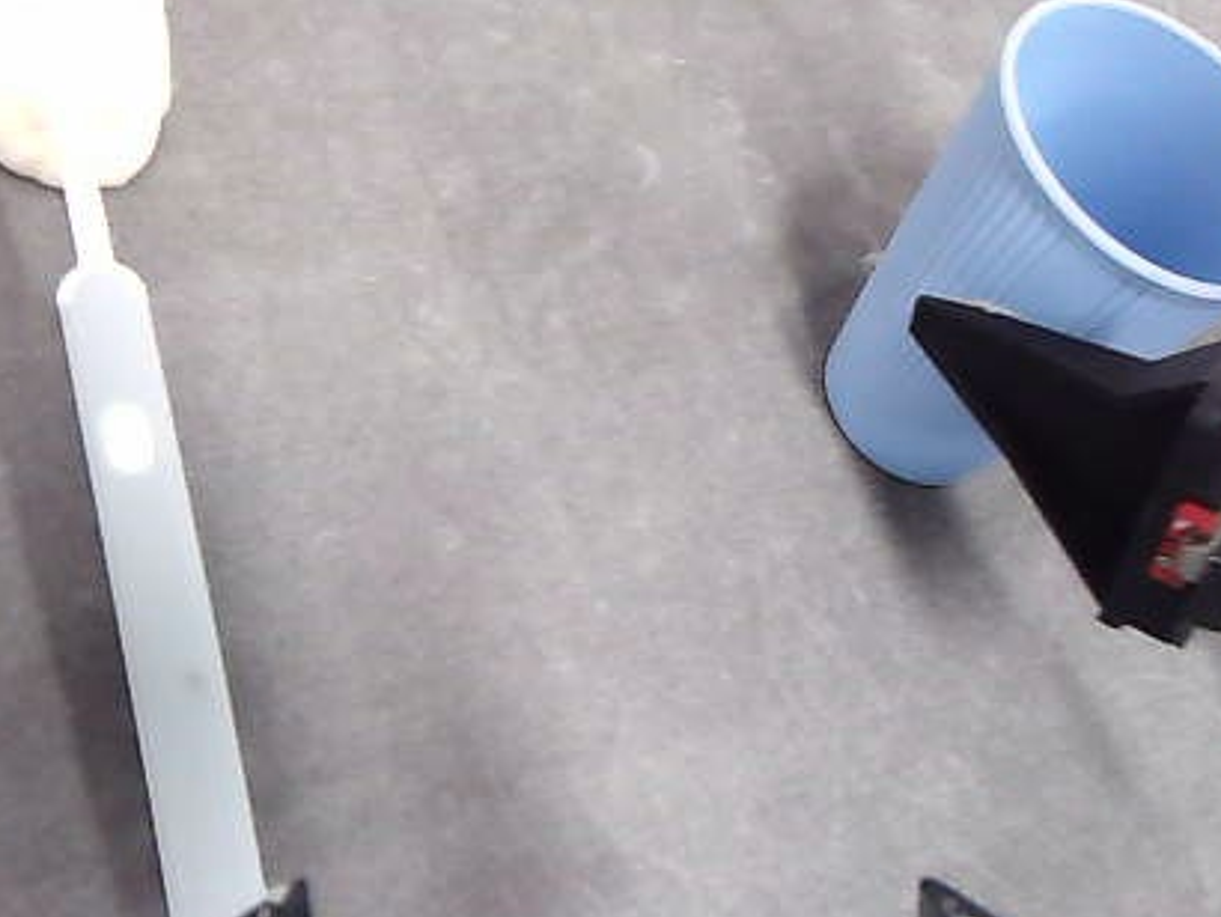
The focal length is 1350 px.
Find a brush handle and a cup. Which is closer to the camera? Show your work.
Brush handle: at (203, 832), depth ~ 26.7 cm
Cup: at (1115, 195), depth ~ 34.3 cm
Depths: 26.7 < 34.3
Closer: brush handle
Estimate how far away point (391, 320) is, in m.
0.35
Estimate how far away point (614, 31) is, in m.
0.42
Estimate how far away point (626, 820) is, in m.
0.31
